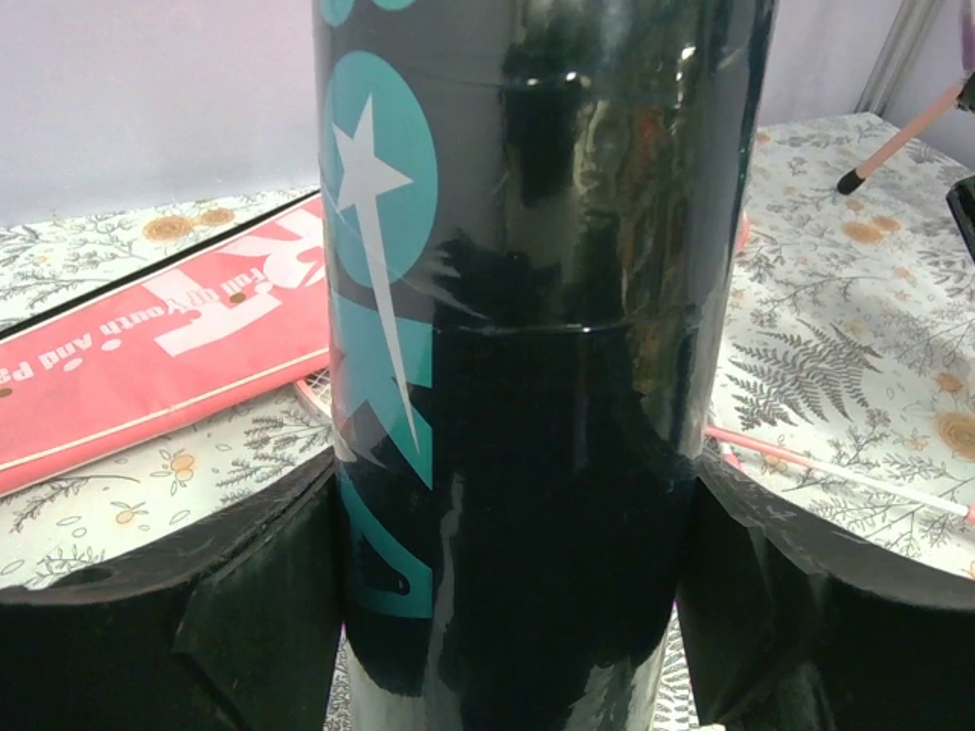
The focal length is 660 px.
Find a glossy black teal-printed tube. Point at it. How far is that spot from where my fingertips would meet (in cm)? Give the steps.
Where the fingertips would meet: at (522, 455), depth ≈ 14.9 cm
Glossy black teal-printed tube: at (540, 121), depth ≈ 7.1 cm
Forward = object depth - fingertip depth = 7.1 - 14.9 = -7.8 cm
Right of the fingertips ≈ 0.3 cm
Down from the fingertips ≈ -4.6 cm
Straight-line distance = √(forward² + right² + down²) = √((-7.8)² + 0.3² + (-4.6)²) = 9.1 cm
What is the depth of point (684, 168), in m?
0.078
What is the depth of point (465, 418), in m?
0.086
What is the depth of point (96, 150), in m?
0.557
